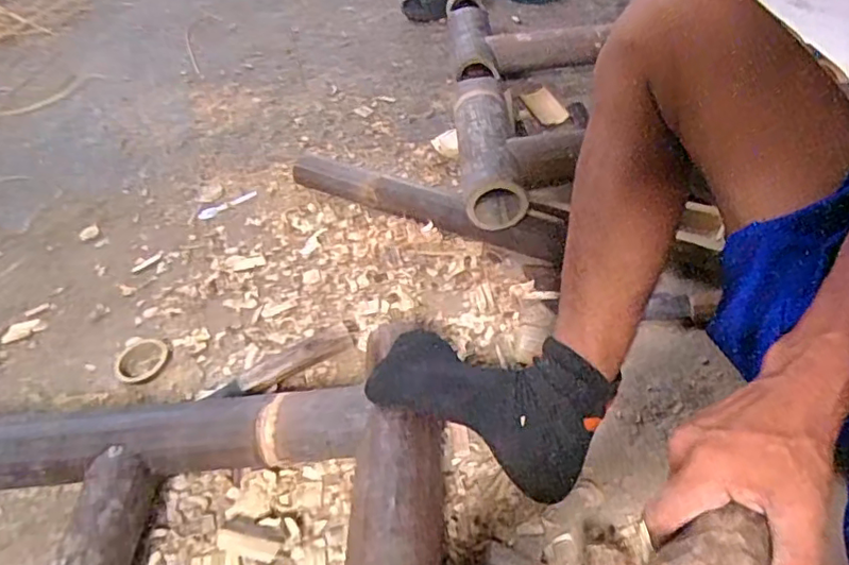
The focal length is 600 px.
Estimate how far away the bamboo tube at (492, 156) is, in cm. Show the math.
Endpoints: (475, 77), (500, 230)
Physical size ≈ 21.8 cm
Size in the image = √((500 − 475)² + (230 − 77)²) = 155 px
Depth = focal length × physical size ÷ size in the image = 600 × 21.8 ÷ 155 = 84.4 cm
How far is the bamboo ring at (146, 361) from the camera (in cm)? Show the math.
Endpoints: (114, 361), (169, 361)
Physical size ≈ 6.4 cm
Size in the image = 169 − 114 = 55 px
Depth = focal length × physical size ÷ size in the image = 600 × 6.4 ÷ 55 = 69.8 cm
